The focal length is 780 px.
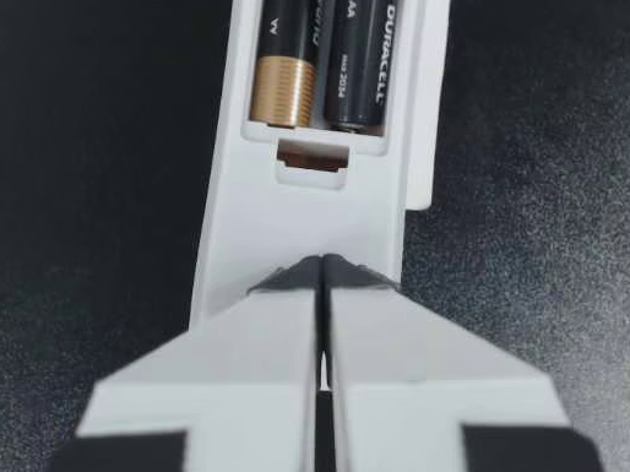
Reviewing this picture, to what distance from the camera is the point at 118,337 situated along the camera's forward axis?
19.8cm

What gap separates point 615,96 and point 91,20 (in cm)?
13.8

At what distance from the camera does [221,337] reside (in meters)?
0.08

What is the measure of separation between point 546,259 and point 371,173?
0.237ft

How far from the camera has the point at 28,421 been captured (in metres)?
0.20

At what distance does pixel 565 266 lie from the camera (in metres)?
0.20

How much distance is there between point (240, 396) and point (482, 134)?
152 millimetres

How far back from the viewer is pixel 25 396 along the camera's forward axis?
0.20m

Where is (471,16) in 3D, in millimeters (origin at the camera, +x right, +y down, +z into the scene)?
(41, -58, 204)

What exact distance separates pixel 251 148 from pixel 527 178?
85 millimetres

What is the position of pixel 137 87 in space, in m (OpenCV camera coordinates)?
(-0.045, -0.038, 0.202)

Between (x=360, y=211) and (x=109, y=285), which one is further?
(x=109, y=285)

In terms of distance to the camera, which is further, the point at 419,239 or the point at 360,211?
the point at 419,239

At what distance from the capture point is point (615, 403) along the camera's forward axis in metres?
0.20

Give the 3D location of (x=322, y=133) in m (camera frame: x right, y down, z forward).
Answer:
(0.002, -0.020, 0.153)

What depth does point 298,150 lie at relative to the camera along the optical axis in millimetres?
156

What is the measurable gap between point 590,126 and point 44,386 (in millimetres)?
155

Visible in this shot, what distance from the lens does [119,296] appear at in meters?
0.20

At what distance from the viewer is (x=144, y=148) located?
0.20 meters

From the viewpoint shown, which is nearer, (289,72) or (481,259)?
(289,72)

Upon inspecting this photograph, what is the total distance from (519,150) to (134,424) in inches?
6.29
